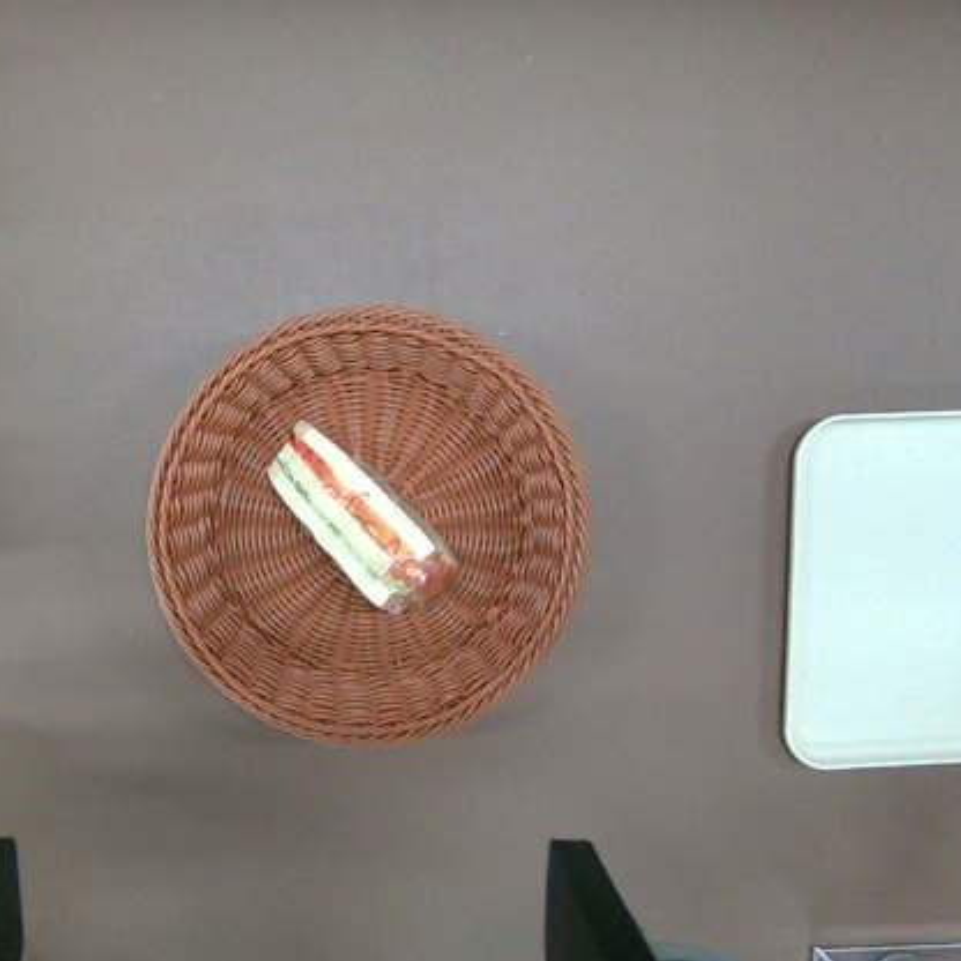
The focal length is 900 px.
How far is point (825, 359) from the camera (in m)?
0.608
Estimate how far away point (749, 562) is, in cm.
63.1
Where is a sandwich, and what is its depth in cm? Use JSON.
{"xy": [368, 523], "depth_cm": 54.8}
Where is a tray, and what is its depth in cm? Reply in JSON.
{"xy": [941, 590], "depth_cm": 63.4}
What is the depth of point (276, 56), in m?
0.573
